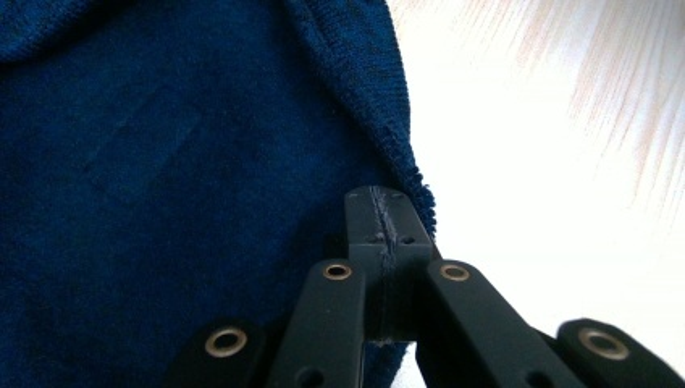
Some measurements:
1. Now determine: point (490,151) or point (37,362), which is farther from the camera? Answer in a sentence.
Point (490,151) is farther.
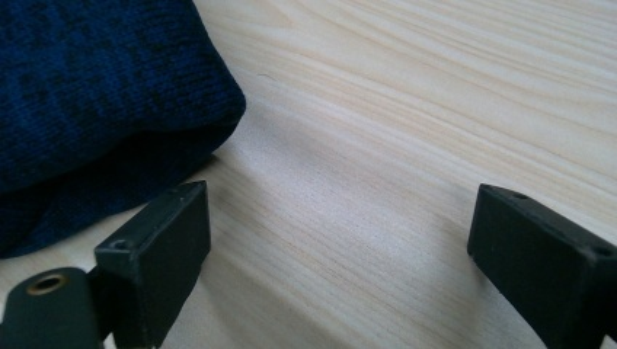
2. Now determine: point (160,214) or point (371,58), which is farther from the camera? Answer in a sentence.
Point (371,58) is farther.
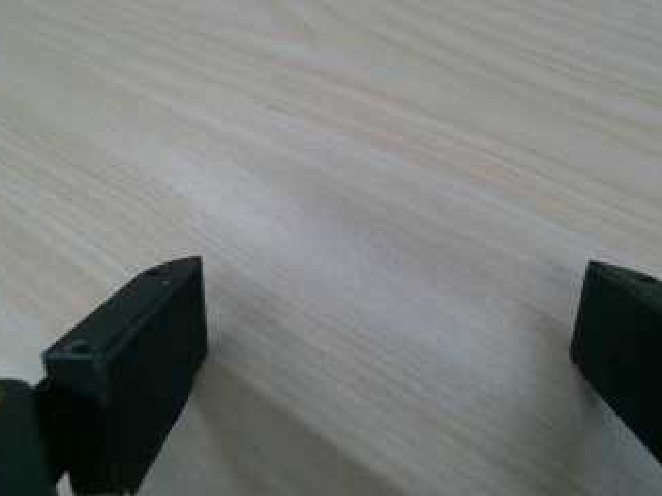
3. Now determine: point (621,234) or point (611,304), which is farther from the camera? Answer in a sentence.
Point (621,234) is farther.
